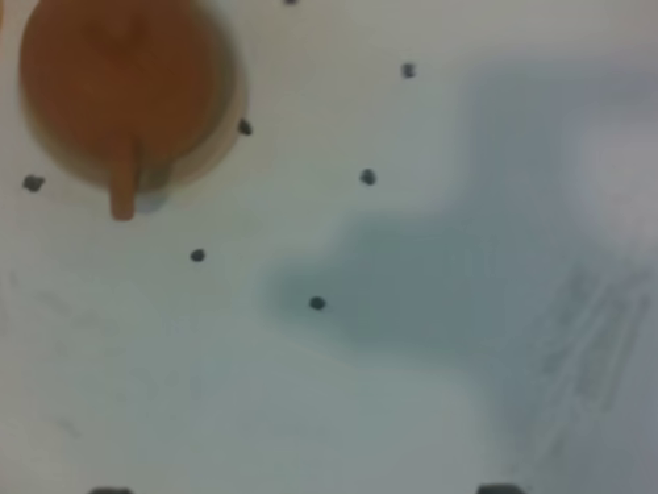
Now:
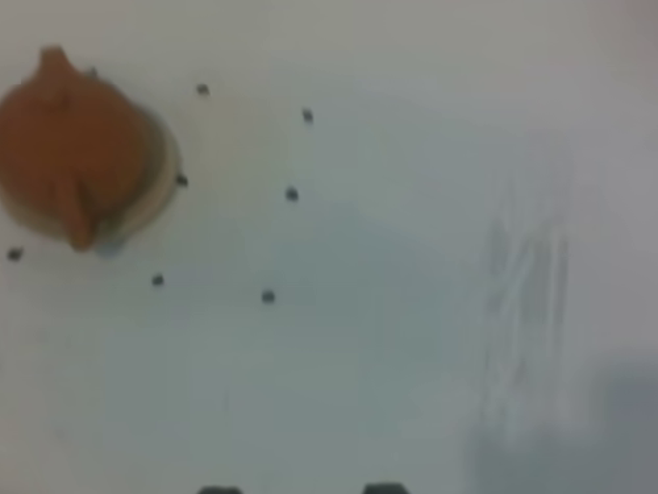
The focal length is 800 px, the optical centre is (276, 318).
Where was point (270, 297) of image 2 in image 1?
[319, 305]
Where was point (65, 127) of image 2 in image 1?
[125, 55]
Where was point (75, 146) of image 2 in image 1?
[134, 84]
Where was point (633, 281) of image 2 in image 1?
out of view
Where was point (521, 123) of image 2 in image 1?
[638, 143]
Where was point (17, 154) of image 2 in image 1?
[59, 77]
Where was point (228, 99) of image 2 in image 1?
[318, 24]
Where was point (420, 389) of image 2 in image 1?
[451, 439]
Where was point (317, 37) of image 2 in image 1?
out of view
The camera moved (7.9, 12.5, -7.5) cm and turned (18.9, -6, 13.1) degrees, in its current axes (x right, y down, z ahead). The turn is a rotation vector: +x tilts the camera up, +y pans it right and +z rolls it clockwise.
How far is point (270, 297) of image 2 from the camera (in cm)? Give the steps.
In image 1: (319, 305)
Lens distortion: small
With the camera's turn undone = (319, 305) rotated by (-18.9, 6, -13.1) degrees = (435, 556)
Disparity in y = 556 - 297 = 259 px
Pixels from centre = 556 - 318 = 238 px
Depth = (focal length * move down - pixels from centre * move ahead) / disparity = (800 * 12.5 - 238 * (-7.5)) / 259 = (10000 - (-1785)) / 259 = 11785 / 259 = 45.5 cm
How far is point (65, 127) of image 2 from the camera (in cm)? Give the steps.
In image 1: (125, 55)
Lens distortion: small
With the camera's turn undone = (125, 55) rotated by (-18.9, 6, -13.1) degrees = (192, 357)
Disparity in y = 357 - 127 = 230 px
Pixels from centre = 357 - 318 = 39 px
Depth = (focal length * move down - pixels from centre * move ahead) / disparity = (800 * 12.5 - 39 * (-7.5)) / 230 = (10000 - (-292.5)) / 230 = 10292.5 / 230 = 44.8 cm
